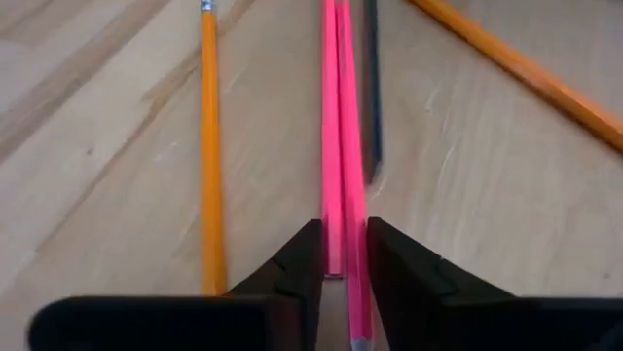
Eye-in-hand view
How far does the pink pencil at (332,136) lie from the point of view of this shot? 12.3 cm
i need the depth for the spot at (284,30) 15.9 cm
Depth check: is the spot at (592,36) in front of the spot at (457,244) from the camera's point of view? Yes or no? no
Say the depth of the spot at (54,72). 15.6 cm
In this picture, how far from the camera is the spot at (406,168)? 12.0 cm
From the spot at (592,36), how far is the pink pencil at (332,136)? 13.3 cm
